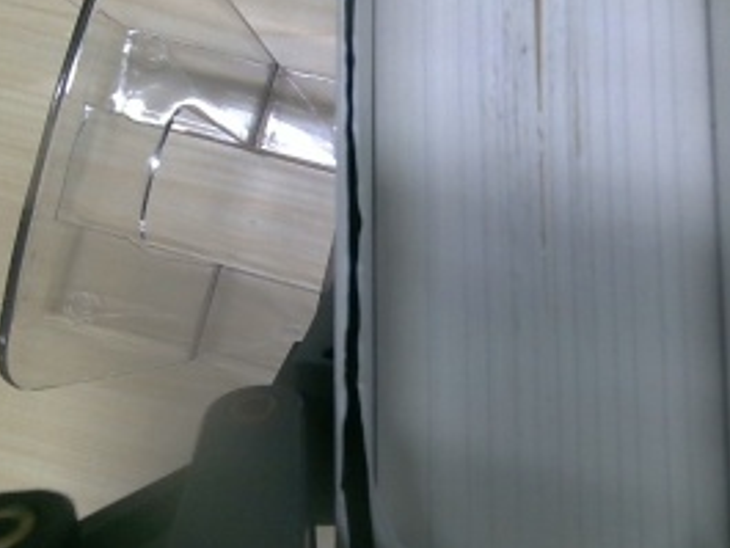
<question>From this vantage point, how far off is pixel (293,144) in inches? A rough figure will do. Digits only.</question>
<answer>11</answer>
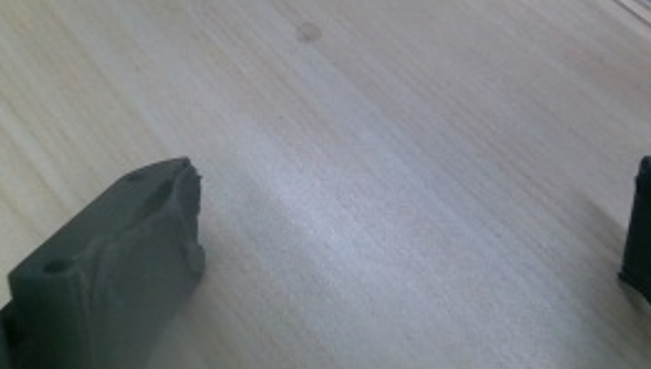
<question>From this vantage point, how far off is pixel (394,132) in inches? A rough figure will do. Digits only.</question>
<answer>5</answer>
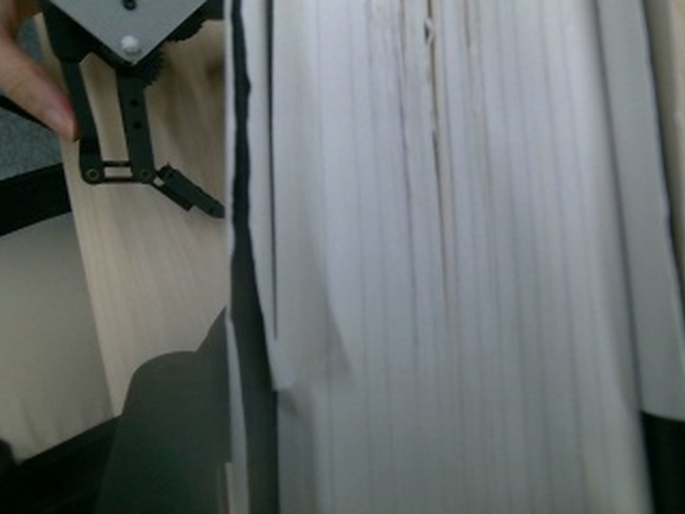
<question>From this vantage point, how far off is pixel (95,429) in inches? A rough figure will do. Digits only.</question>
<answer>15</answer>
